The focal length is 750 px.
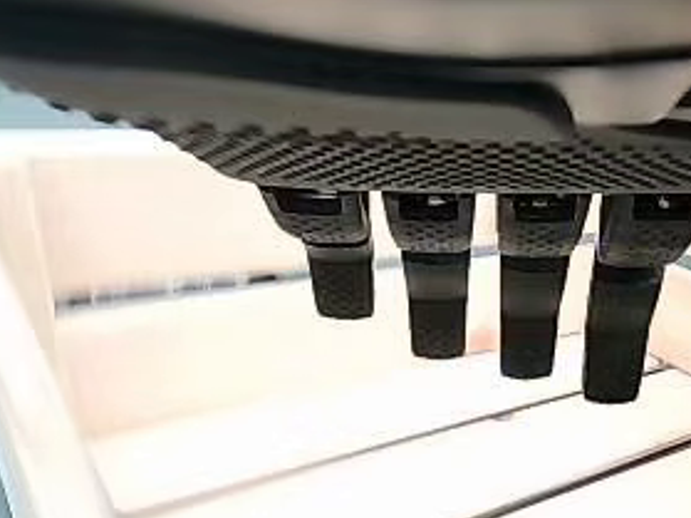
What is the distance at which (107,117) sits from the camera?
7.1 centimetres

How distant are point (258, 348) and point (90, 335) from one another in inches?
2.95

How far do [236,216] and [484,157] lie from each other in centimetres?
28.8

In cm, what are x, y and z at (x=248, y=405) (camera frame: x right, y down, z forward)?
(-4.9, 7.3, 38.3)

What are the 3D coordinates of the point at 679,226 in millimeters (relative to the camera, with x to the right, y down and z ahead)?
(52, -6, 114)

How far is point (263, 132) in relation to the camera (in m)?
0.075

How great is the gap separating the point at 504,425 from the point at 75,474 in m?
0.288

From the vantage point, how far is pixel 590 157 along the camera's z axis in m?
0.079

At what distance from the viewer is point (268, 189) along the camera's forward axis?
0.111 metres

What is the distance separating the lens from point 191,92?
0.065 m

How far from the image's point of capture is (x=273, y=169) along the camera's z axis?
0.090 meters

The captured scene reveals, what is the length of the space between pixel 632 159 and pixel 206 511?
28.4 centimetres

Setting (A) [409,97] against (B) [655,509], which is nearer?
(A) [409,97]

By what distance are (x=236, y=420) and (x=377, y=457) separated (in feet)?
0.246

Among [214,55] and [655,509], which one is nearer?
[214,55]

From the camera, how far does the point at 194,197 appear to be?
0.351 m

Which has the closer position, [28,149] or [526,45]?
[526,45]

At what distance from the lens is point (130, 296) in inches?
13.81

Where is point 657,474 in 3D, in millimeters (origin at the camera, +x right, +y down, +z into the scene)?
(149, 100, 332)

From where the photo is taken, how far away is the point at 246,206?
36.2cm

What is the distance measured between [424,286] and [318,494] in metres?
0.205
